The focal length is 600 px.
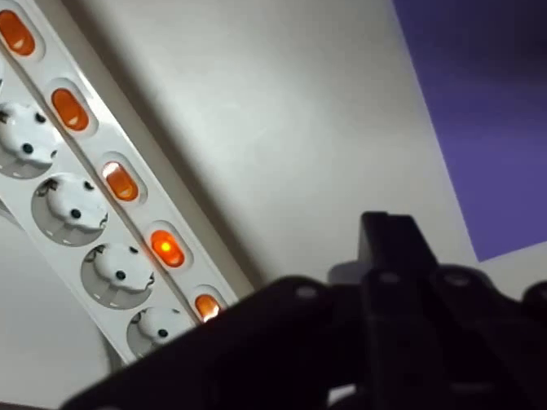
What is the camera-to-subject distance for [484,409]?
0.304 ft

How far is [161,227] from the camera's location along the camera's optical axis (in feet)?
1.001

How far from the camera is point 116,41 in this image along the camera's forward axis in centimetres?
31.1

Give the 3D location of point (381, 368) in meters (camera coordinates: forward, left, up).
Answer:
(0.092, -0.017, -0.025)

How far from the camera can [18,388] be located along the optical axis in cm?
39.3

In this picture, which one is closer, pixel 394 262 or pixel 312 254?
pixel 394 262

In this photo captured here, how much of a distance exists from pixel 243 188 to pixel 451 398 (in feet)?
0.836

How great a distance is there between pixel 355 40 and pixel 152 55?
0.106 metres

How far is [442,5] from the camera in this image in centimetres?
29.3

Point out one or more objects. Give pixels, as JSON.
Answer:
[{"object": "end switch", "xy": [206, 306]}]

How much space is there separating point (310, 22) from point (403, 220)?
0.556ft

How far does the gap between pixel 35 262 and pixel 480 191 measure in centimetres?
26.0

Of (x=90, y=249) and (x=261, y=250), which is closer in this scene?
(x=90, y=249)

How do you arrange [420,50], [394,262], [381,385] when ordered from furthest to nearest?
[420,50] → [394,262] → [381,385]

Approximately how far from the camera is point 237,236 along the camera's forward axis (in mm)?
345

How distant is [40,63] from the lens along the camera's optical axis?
282 mm

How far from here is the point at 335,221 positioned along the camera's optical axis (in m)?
0.338

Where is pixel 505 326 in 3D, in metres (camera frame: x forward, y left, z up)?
(0.103, -0.040, -0.021)
